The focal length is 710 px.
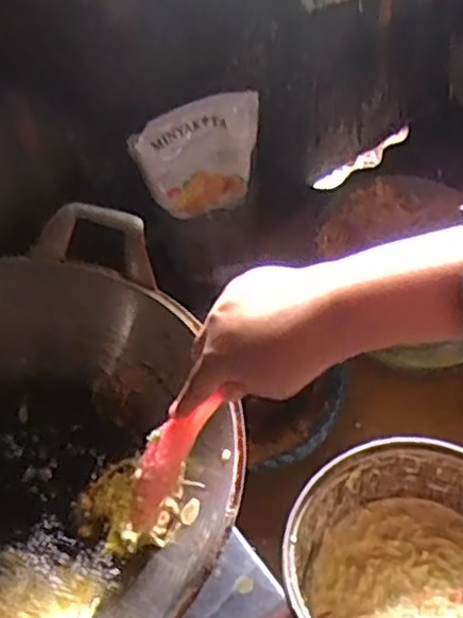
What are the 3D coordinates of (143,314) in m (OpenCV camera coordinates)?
(-0.076, 0.005, 0.621)

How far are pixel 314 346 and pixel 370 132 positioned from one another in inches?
29.31

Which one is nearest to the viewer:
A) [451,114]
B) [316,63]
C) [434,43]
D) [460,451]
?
[460,451]

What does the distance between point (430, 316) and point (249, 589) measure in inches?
11.35

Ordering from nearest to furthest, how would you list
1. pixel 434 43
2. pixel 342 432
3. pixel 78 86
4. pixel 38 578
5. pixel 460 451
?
pixel 38 578 < pixel 460 451 < pixel 78 86 < pixel 342 432 < pixel 434 43

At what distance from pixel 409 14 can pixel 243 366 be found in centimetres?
71.3

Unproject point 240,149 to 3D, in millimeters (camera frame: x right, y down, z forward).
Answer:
(10, -169, 761)

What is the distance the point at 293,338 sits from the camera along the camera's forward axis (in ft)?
1.342

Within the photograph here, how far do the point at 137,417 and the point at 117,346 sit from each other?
6.6 centimetres

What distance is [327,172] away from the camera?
106.4 centimetres

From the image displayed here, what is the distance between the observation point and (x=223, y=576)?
0.571 m

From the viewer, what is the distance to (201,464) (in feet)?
1.848

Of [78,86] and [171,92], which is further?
[171,92]

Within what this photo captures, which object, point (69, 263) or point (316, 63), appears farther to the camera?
point (316, 63)

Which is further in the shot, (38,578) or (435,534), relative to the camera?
(435,534)

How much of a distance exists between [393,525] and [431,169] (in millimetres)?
683

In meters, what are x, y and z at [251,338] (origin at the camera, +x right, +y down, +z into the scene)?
(0.011, 0.017, 0.412)

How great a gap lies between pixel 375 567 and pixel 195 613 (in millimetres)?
183

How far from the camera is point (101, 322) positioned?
652mm

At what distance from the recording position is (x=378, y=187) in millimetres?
818

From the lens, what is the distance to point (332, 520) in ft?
2.236

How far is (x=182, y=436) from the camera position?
1.587ft

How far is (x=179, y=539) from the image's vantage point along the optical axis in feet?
1.695
